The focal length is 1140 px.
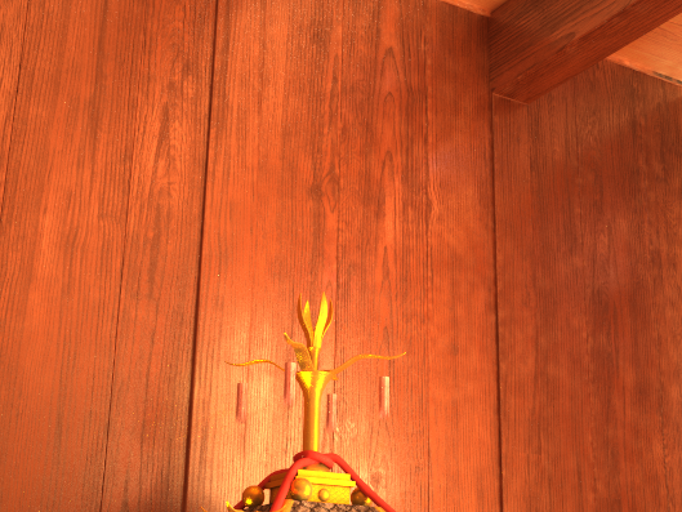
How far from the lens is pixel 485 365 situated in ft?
9.23

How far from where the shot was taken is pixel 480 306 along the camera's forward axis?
285 centimetres

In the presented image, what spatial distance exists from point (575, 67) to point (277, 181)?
0.86 m

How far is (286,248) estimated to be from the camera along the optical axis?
2.61 meters

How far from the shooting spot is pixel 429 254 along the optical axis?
2.82 metres

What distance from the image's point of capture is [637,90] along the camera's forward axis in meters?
3.39

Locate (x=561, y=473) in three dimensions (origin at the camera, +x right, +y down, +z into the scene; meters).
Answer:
(0.55, 0.55, 2.84)

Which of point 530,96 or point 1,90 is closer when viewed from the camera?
point 1,90

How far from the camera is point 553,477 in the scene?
9.26 ft

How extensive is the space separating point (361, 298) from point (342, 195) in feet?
0.84

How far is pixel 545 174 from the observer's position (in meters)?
3.10

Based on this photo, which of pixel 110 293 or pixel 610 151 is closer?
pixel 110 293

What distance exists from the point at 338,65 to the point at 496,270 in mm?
656

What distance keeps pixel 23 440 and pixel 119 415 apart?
194 mm

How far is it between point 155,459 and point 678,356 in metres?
1.58

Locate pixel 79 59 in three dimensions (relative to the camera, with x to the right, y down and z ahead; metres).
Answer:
(-0.56, -0.42, 2.48)

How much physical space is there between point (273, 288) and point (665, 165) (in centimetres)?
142

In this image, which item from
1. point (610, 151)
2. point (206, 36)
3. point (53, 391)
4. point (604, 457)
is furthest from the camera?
point (610, 151)

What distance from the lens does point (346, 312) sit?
2.65 meters

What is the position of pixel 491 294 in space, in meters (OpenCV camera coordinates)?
(0.38, 0.10, 2.88)

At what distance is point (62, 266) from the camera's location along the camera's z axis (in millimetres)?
2333

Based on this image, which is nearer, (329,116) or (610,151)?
(329,116)

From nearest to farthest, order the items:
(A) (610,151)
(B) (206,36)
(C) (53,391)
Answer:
(C) (53,391)
(B) (206,36)
(A) (610,151)
